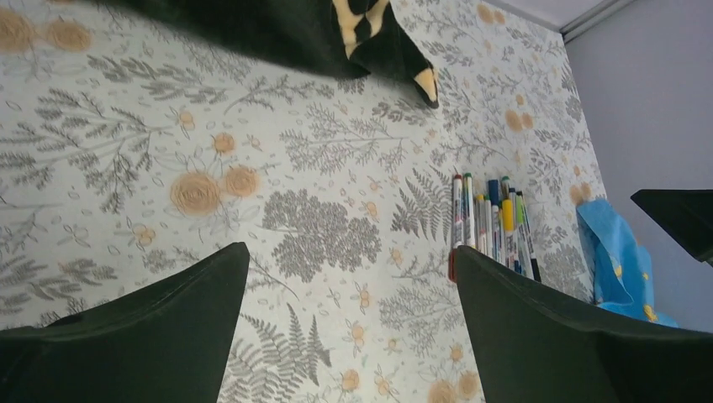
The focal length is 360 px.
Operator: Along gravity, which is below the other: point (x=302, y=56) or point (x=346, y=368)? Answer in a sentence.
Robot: It's point (x=346, y=368).
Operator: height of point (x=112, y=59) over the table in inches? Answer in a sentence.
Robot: Its height is 0.0 inches.
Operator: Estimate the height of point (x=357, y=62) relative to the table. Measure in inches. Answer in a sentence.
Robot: It's 1.0 inches up.
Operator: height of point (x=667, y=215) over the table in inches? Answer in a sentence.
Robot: Its height is 7.8 inches.
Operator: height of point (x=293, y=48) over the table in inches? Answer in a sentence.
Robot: Its height is 1.4 inches.
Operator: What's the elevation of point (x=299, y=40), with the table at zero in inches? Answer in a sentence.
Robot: It's 1.9 inches up.
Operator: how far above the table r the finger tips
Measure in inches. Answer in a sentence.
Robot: The tips are 7.7 inches up.
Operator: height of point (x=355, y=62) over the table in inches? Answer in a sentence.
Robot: It's 0.9 inches up.
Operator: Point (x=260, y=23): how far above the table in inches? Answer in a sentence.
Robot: Its height is 2.0 inches.
